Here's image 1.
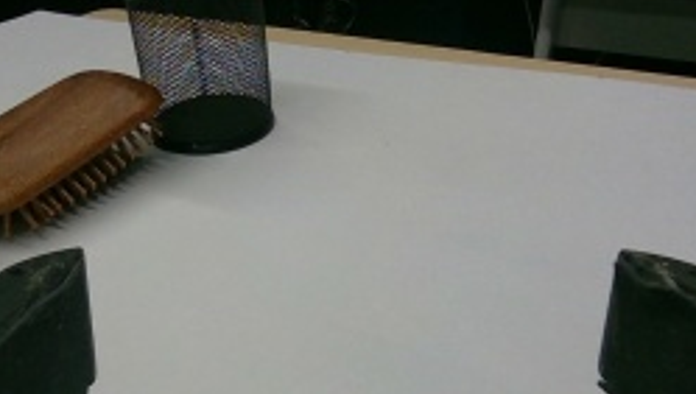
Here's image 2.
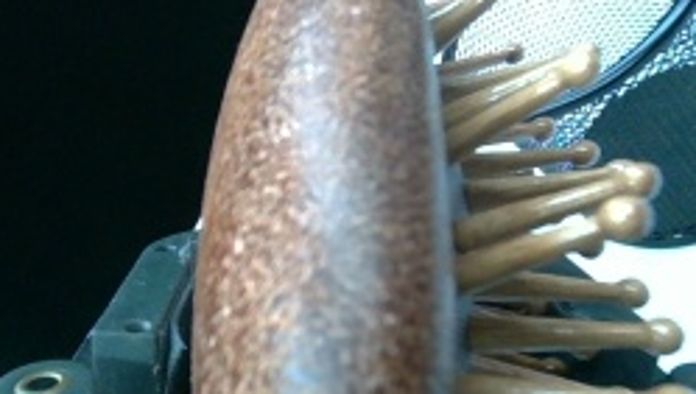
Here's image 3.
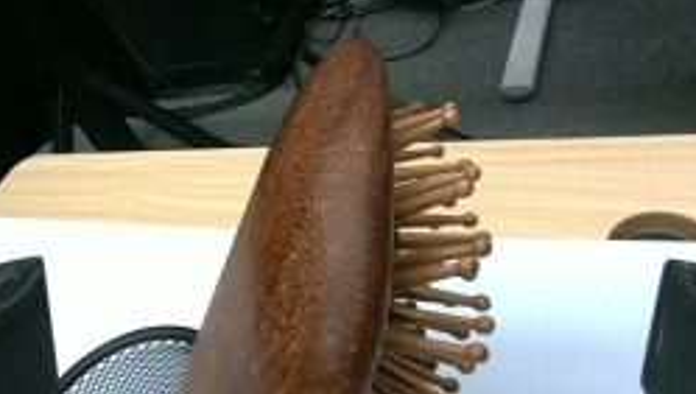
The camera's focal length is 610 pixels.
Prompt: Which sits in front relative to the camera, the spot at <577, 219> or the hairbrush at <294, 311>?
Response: the hairbrush at <294, 311>

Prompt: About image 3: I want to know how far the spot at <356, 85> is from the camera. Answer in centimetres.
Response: 10.0 centimeters

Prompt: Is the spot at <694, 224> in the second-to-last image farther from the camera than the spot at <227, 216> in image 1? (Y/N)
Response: N

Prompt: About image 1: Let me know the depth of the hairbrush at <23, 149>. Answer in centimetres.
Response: 29.2 centimeters

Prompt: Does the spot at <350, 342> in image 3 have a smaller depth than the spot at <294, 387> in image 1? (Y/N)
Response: Y

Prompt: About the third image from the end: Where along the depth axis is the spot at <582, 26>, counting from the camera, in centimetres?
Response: 166.3 centimeters

